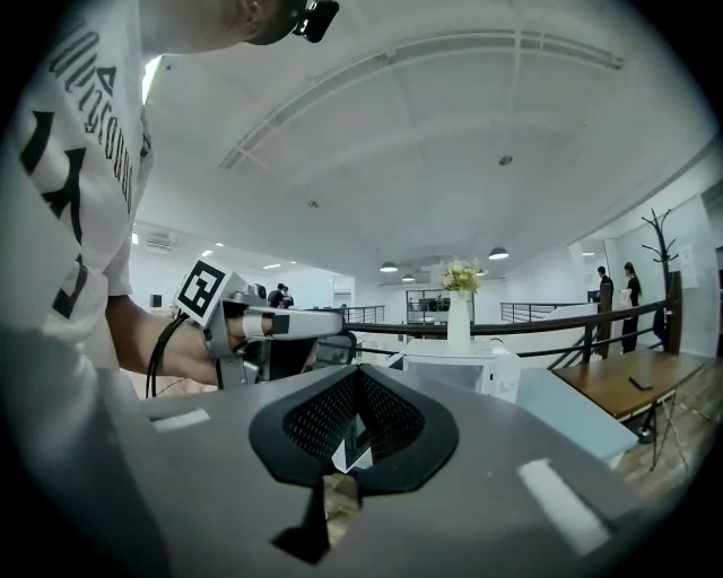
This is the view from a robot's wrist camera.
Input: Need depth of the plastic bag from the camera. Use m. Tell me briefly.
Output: I can't answer that: there isn't a plastic bag in the photo.
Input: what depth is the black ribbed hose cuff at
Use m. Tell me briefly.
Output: I don't see any black ribbed hose cuff in this image.
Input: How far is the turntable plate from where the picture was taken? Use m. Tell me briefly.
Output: I can't tell, because I don't see any turntable plate.
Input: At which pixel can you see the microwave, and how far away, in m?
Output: 452,367, 0.53 m
